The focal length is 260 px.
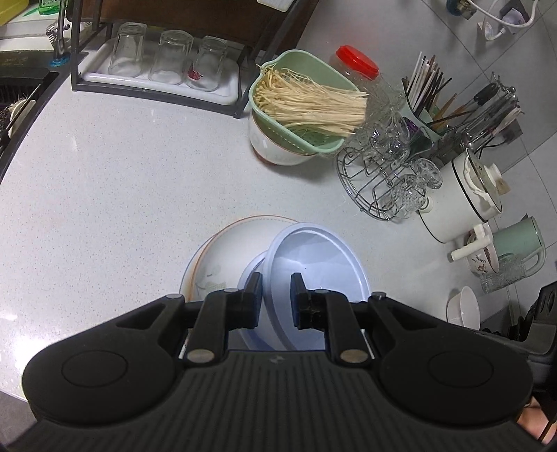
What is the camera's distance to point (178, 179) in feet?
0.992

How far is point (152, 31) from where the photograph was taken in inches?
11.77

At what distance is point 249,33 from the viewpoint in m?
0.339

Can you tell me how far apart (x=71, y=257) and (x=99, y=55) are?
35.0 centimetres

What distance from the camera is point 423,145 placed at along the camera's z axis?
566 millimetres

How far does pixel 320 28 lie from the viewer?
39.7 centimetres

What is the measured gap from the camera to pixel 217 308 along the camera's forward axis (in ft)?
0.293

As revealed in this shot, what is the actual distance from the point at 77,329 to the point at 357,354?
0.804ft

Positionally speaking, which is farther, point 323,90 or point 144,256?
point 323,90

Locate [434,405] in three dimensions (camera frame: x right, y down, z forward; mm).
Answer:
(33, 40, 37)

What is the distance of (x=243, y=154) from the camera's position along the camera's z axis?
37.2cm

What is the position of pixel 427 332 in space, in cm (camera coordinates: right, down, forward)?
(4.5, 3.4, 6.4)

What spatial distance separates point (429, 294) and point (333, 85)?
420mm

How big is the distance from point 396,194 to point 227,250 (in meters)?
0.316

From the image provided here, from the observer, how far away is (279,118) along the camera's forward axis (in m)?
0.318

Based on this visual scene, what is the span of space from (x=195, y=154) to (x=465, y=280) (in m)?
0.698

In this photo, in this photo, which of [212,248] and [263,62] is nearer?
[212,248]

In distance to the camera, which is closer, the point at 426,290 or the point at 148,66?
the point at 148,66

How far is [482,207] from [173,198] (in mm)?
569

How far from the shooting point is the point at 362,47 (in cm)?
43.3

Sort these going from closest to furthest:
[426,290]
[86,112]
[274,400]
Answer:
[274,400]
[86,112]
[426,290]

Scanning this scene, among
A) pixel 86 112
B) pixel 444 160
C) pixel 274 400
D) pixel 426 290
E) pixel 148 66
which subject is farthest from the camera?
pixel 444 160

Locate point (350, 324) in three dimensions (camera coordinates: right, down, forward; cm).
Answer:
(2.4, 3.4, 7.8)
